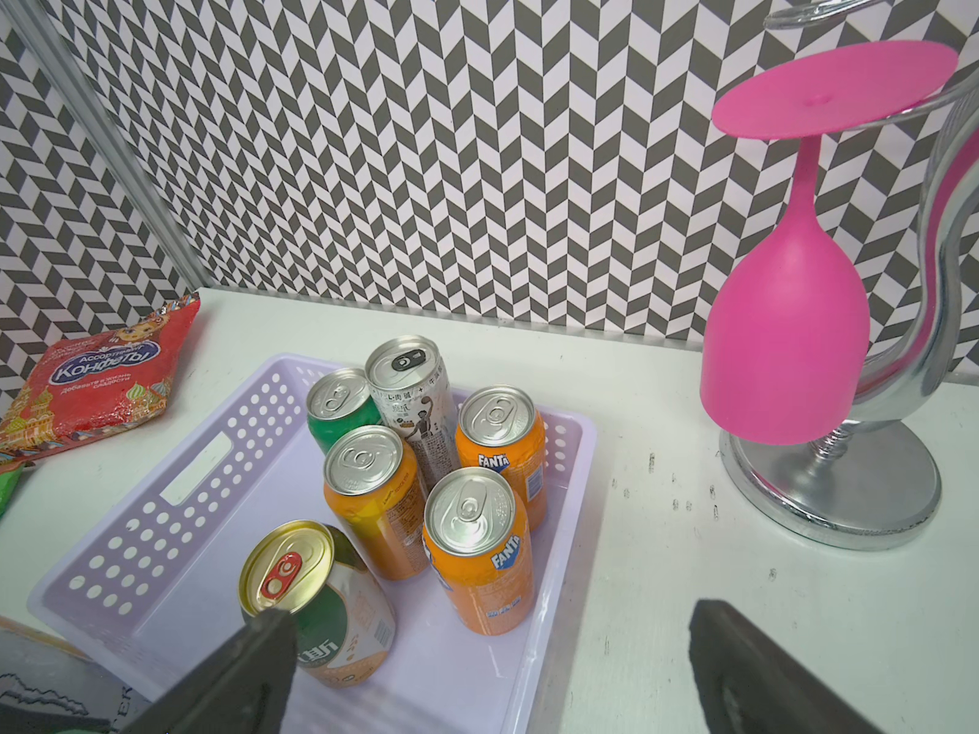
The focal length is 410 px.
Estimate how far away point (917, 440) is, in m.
0.335
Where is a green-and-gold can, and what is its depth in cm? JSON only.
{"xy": [303, 574], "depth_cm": 23.0}
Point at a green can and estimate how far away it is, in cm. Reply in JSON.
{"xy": [340, 406], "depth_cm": 31.6}
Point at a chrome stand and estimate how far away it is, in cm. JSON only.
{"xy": [850, 490], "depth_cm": 31.5}
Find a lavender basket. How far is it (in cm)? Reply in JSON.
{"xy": [136, 594], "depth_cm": 33.7}
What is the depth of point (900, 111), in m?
0.144
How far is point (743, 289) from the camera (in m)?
0.225
